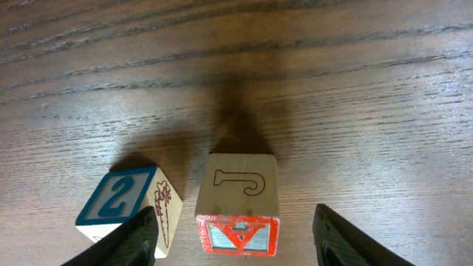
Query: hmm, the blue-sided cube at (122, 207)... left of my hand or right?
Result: left
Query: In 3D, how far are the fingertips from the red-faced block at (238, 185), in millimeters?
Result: 15 millimeters
